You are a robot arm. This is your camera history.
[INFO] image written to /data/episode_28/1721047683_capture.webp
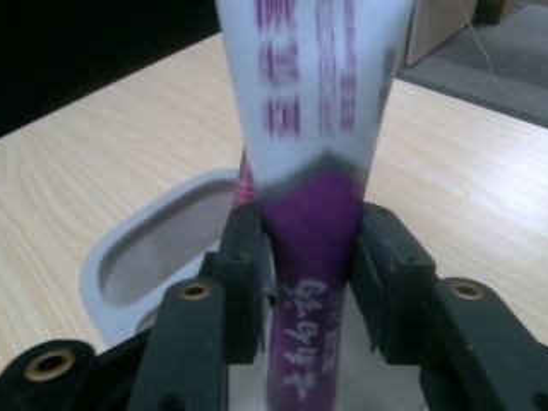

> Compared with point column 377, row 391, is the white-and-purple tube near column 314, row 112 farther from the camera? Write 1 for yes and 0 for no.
0
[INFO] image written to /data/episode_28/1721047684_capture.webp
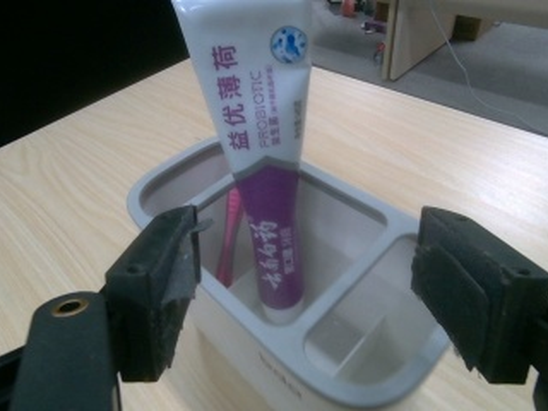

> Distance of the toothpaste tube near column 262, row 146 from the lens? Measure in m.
0.146 m
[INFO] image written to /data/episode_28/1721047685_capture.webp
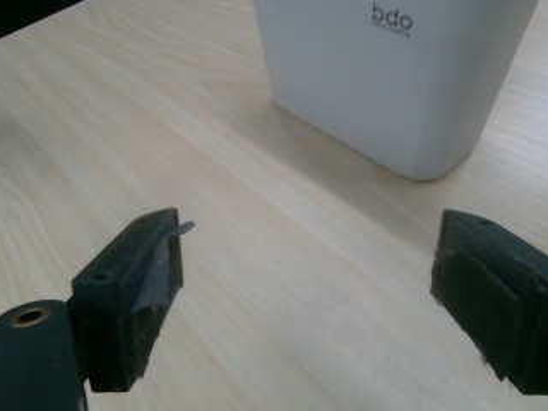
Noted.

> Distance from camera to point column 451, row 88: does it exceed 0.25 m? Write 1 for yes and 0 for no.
0
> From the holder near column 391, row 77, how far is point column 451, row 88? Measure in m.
0.027 m
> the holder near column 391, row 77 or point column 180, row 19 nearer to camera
the holder near column 391, row 77
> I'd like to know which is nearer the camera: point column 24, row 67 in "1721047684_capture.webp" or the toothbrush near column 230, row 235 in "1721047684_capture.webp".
the toothbrush near column 230, row 235 in "1721047684_capture.webp"
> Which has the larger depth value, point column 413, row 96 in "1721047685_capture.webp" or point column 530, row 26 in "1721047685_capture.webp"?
point column 530, row 26 in "1721047685_capture.webp"
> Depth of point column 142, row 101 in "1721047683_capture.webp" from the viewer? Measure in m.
0.416 m
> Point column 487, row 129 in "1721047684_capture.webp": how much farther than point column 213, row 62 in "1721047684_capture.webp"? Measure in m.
0.246 m
